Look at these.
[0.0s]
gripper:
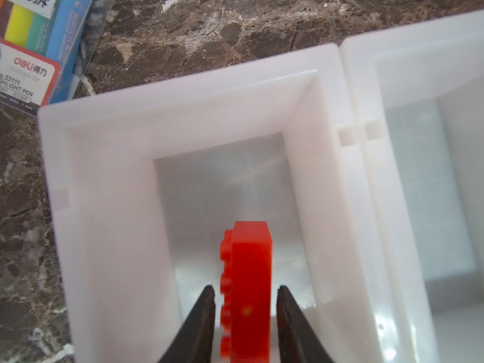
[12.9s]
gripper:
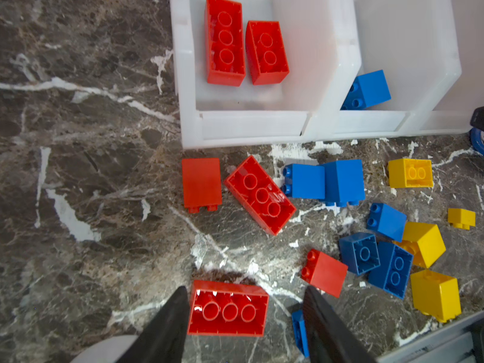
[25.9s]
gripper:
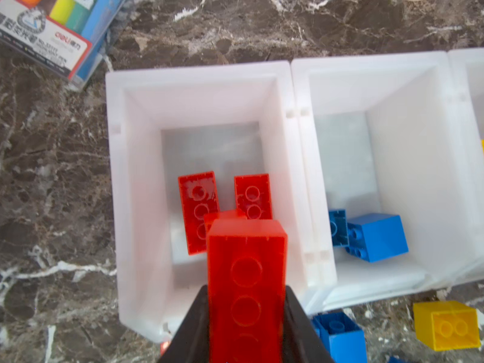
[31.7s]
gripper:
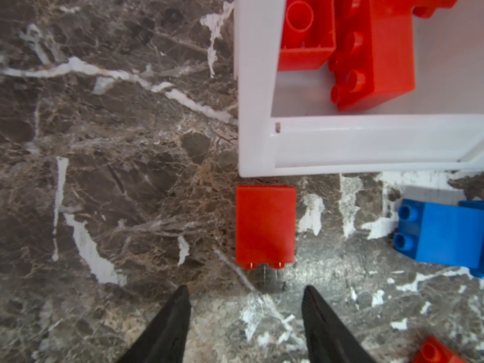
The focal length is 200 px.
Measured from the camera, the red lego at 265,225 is 4.2 inches away.
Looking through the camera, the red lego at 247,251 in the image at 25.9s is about 2.9 inches away.
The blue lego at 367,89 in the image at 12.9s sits 8.3 inches from the camera.
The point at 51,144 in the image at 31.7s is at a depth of 4.5 inches.
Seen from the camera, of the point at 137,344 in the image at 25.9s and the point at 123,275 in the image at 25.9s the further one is the point at 137,344 in the image at 25.9s.
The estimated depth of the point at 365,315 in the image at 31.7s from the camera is 5.1 inches.
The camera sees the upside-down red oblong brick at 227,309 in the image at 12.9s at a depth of 6.6 inches.
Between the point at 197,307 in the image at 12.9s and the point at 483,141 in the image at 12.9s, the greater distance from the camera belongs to the point at 483,141 in the image at 12.9s.
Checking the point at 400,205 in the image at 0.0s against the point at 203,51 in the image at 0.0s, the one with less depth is the point at 400,205 in the image at 0.0s.
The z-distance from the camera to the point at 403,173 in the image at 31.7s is 5.0 inches.
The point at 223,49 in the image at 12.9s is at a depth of 7.1 inches.
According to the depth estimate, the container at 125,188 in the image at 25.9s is 4.9 inches from the camera.
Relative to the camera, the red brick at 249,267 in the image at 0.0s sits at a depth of 3.4 inches.
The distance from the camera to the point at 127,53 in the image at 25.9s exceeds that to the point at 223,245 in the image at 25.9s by 5.4 inches.
